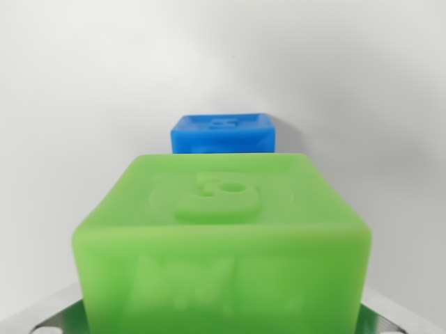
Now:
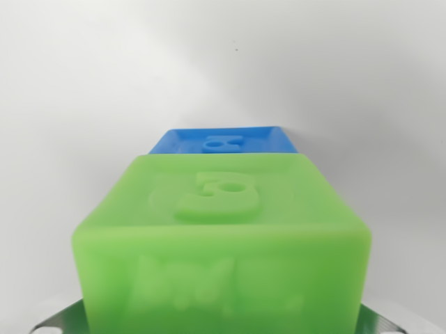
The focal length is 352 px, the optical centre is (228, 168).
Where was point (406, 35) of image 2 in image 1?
[355, 48]
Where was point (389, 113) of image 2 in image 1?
[345, 104]
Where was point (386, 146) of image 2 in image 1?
[343, 128]
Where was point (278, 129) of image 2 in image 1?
[265, 115]
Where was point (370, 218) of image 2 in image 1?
[332, 183]
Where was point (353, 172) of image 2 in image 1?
[319, 148]
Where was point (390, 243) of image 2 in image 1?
[348, 203]
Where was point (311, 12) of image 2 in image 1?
[287, 31]
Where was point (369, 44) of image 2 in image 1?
[328, 54]
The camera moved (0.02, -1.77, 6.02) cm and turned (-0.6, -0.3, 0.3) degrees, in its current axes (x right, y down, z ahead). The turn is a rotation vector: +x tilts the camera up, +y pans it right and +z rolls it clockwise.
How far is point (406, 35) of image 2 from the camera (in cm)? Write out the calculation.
In image 1: (355, 48)
Lens distortion: small
With the camera's turn undone = (355, 48) rotated by (0.6, 0.3, -0.3) degrees = (357, 43)
Parallax in x = 357 − 406 = -49 px
Pixels from centre = 357 − 228 = 129 px
Depth = (focal length × move right − pixels from centre × move ahead) / parallax = (352 × 0.02 − 129 × 6.02) / (-49) = (7.04 − 776.58) / (-49) = -769.54 / (-49) = 15.7 cm
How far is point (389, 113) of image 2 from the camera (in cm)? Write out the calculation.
In image 1: (345, 104)
Lens distortion: small
With the camera's turn undone = (345, 104) rotated by (0.6, 0.3, -0.3) degrees = (347, 99)
Parallax in x = 347 − 389 = -42 px
Pixels from centre = 347 − 228 = 119 px
Depth = (focal length × move right − pixels from centre × move ahead) / parallax = (352 × 0.02 − 119 × 6.02) / (-42) = (7.04 − 716.38) / (-42) = -709.34 / (-42) = 16.9 cm
